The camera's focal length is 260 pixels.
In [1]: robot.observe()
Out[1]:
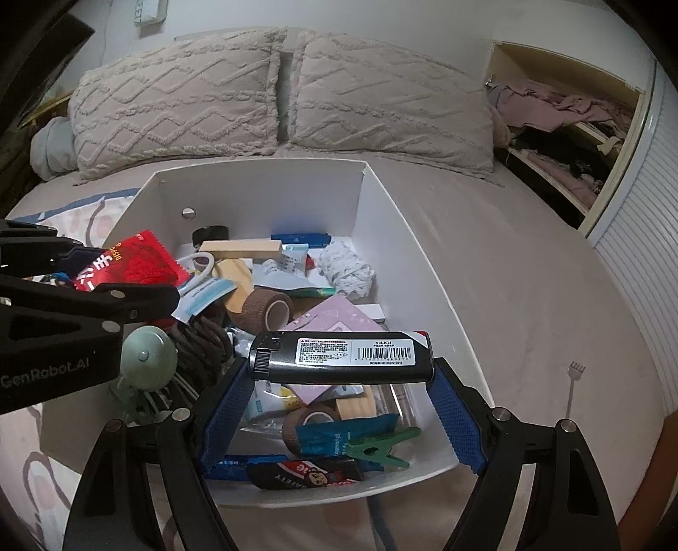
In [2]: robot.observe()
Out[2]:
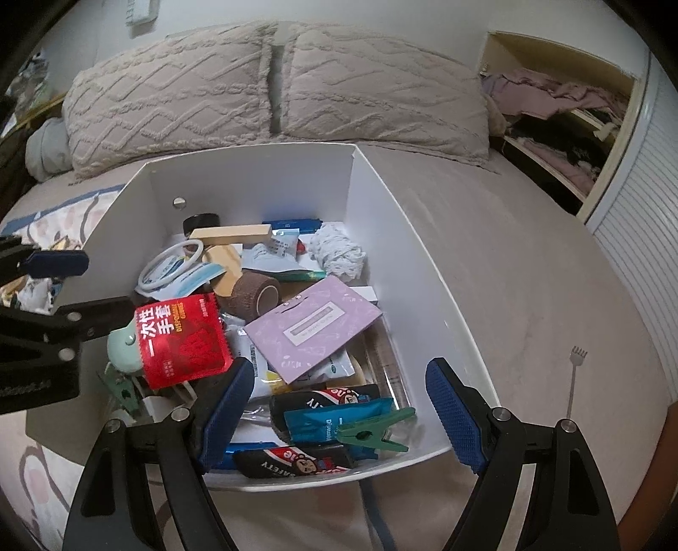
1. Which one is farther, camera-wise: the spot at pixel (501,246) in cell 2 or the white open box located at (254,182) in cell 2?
spot at pixel (501,246) in cell 2
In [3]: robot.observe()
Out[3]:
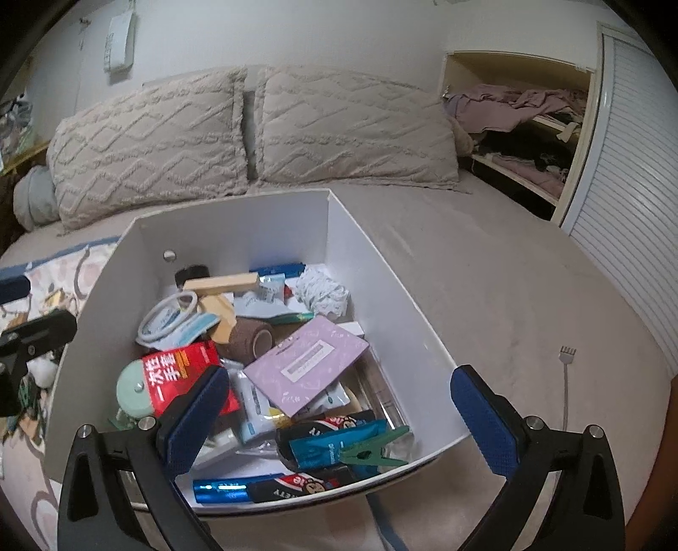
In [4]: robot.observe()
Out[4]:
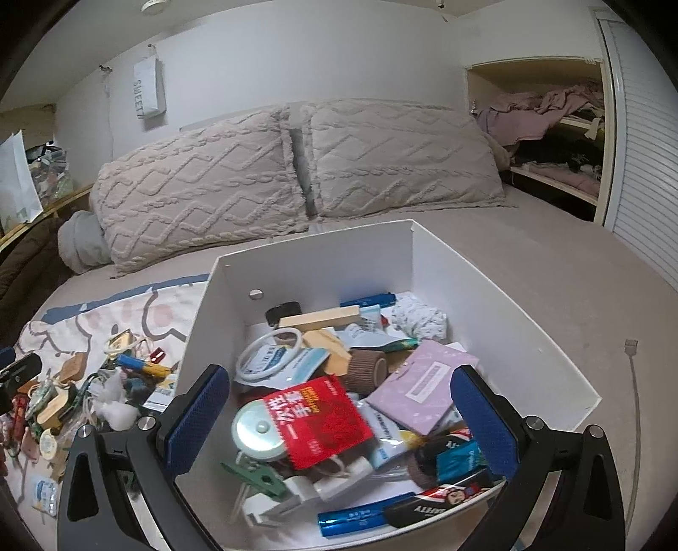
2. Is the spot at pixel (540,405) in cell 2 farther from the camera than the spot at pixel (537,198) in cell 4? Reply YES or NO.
NO
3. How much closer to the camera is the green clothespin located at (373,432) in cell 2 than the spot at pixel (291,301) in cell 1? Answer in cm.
9.5
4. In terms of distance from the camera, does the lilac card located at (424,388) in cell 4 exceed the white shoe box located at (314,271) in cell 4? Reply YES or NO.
NO
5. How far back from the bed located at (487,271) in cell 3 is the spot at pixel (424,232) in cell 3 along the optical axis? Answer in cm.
8.3
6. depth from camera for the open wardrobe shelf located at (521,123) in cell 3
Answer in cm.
63.3
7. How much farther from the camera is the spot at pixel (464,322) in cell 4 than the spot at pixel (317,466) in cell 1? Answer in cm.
11.6
